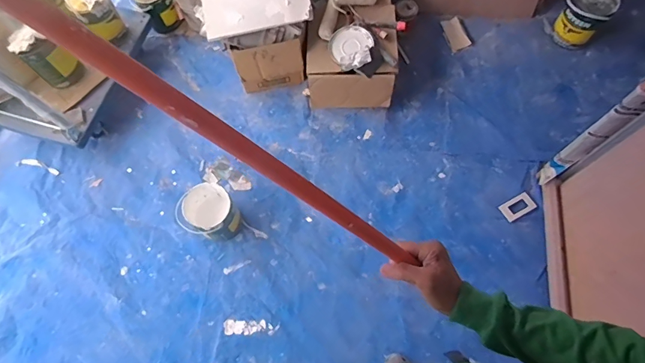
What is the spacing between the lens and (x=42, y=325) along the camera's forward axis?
4.833ft

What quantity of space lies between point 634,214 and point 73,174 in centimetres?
199.8

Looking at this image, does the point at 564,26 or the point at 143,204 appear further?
the point at 564,26

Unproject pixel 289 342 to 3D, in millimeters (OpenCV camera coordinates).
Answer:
(-119, 577, 1423)

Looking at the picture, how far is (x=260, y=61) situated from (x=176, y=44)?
24.50 inches

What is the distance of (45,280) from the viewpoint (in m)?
1.533

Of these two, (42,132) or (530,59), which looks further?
(530,59)

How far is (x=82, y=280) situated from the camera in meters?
1.529

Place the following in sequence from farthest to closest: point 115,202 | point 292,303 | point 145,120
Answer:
point 145,120 → point 115,202 → point 292,303

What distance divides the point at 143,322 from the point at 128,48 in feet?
3.812

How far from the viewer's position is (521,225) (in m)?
1.563

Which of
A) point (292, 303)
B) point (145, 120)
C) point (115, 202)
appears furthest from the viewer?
point (145, 120)

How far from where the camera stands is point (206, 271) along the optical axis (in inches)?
60.21

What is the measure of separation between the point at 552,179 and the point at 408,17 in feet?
3.105

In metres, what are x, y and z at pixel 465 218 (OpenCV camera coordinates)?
(0.556, 0.145, 1.591)

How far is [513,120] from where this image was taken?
5.741 feet

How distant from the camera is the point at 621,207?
3.882 ft

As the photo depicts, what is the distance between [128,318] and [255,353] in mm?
502

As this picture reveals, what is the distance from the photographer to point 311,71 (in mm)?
1633

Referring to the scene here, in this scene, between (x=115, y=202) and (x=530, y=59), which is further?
(x=530, y=59)

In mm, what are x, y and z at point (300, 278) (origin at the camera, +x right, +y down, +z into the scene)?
(-85, 366, 1505)

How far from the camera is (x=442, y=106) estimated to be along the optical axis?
70.05 inches

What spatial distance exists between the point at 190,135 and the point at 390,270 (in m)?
1.443
